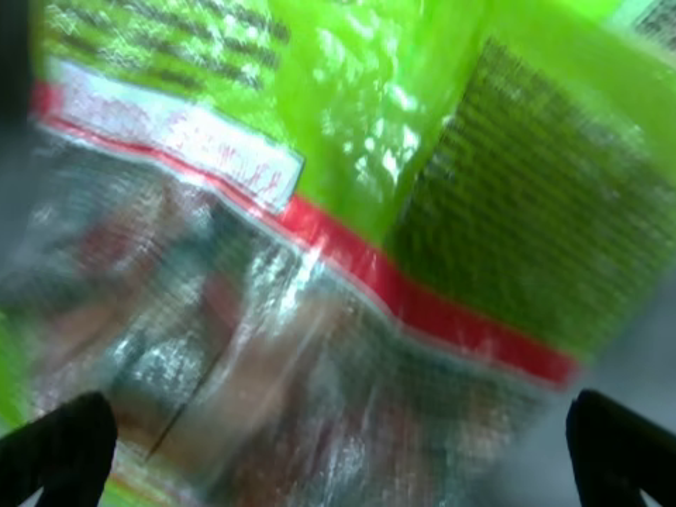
does point (587, 448) sit further than 0.2 metres away from the lens
(Y/N)
N.
need distance point (2, 373) to point (592, 461)
0.131 metres.
Report the depth value at point (2, 373).
0.109 metres.
